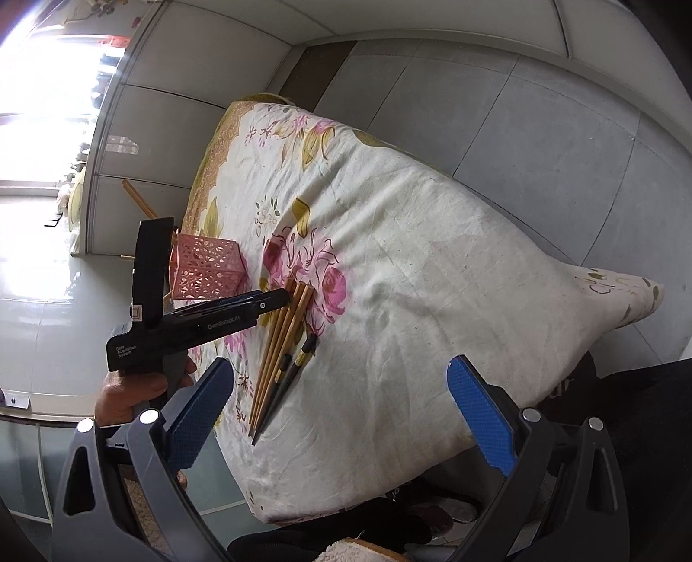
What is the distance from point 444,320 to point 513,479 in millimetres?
122

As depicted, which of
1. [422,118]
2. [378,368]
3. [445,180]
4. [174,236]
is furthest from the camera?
[422,118]

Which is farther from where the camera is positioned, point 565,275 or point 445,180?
point 445,180

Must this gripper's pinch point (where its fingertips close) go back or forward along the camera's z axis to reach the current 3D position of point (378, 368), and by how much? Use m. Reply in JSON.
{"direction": "forward", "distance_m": 0.065}

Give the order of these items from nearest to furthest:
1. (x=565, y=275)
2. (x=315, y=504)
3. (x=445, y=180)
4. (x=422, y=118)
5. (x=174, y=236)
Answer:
1. (x=565, y=275)
2. (x=445, y=180)
3. (x=315, y=504)
4. (x=174, y=236)
5. (x=422, y=118)

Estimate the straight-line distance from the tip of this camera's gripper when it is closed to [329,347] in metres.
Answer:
0.107

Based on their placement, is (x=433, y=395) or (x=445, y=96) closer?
(x=433, y=395)

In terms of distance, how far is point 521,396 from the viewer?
11.7 centimetres

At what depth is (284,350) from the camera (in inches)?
10.92

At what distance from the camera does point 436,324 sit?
162mm

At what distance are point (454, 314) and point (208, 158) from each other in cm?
67.4

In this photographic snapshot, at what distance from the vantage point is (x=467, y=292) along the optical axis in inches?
5.81

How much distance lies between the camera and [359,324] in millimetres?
211

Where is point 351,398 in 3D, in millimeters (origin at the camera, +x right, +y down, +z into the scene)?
(9, 95, 212)

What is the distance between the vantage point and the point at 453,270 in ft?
0.509

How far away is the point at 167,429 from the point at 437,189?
0.193 m

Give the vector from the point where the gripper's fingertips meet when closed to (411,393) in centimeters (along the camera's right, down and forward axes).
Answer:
(4.8, 3.8, 4.2)

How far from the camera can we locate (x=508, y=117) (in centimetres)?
37.0

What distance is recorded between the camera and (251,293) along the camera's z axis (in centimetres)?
27.9

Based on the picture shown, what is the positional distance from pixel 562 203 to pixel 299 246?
432 millimetres

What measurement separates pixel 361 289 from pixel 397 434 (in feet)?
0.387

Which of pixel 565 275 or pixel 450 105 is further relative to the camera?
pixel 450 105

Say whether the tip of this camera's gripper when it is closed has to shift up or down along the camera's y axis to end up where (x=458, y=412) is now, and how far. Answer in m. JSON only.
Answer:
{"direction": "down", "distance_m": 0.044}

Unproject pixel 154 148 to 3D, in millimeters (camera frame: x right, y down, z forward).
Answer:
(-801, -589, 819)

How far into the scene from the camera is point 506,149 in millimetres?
385

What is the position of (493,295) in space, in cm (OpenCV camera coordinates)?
(8.8, 0.5, 13.6)

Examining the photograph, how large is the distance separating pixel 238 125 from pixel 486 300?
1.784 ft
